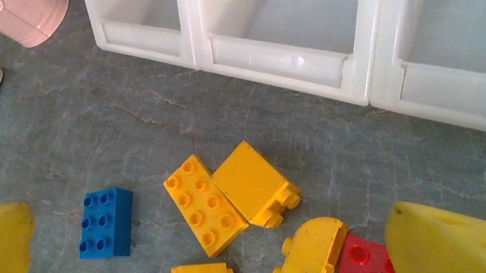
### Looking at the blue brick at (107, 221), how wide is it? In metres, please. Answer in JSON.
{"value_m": 0.036}

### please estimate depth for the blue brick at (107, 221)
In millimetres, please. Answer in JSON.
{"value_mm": 253}

